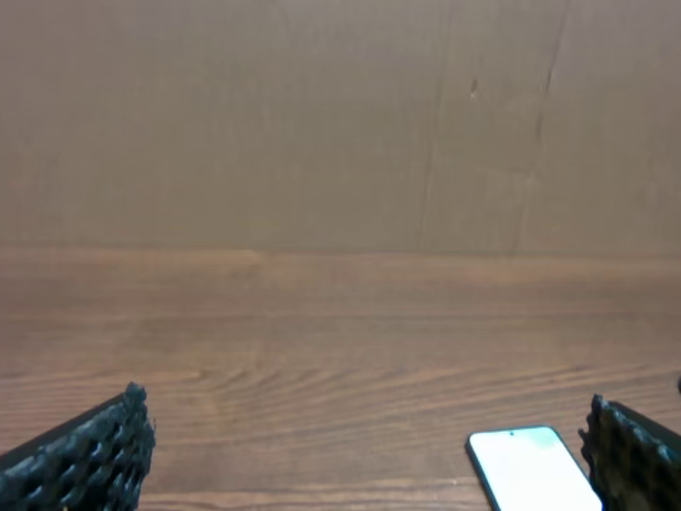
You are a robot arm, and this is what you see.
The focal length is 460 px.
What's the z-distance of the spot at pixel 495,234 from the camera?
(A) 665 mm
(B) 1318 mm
A

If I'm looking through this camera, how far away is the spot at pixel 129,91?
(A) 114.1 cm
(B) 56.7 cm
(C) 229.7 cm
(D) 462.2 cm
B

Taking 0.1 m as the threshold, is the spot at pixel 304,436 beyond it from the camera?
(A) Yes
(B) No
A

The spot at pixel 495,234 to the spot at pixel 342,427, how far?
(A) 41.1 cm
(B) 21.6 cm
A

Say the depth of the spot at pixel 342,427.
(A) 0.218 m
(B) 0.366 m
B

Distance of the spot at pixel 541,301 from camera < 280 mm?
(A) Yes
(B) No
B

